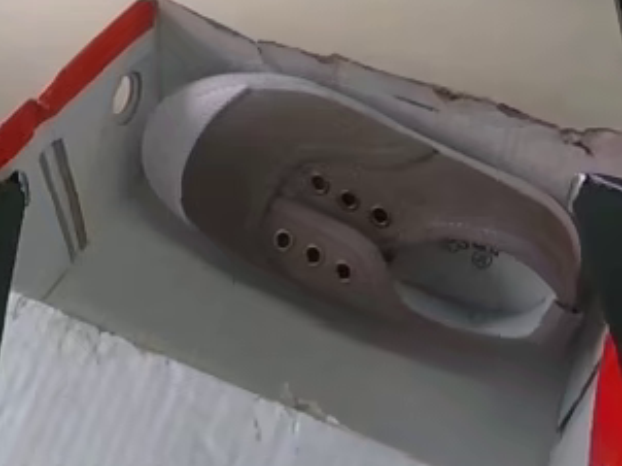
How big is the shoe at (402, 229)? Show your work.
True span ~ 16.4 cm
Edges: (155, 111), (575, 311)
Apparent span = sqrt((575 - 155)**2 + (311 - 111)**2) = 465 px
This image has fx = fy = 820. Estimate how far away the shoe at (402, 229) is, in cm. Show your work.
Distance = focal length * true span / apparent span = 820 * 16.4 / 465 = 28.9 cm
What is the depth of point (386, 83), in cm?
29.0
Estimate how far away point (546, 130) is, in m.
0.274
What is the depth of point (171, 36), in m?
0.321
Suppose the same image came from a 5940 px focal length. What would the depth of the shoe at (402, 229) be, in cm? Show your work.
Distance = focal length * true span / apparent span = 5940 * 16.4 / 465 = 209.5 cm
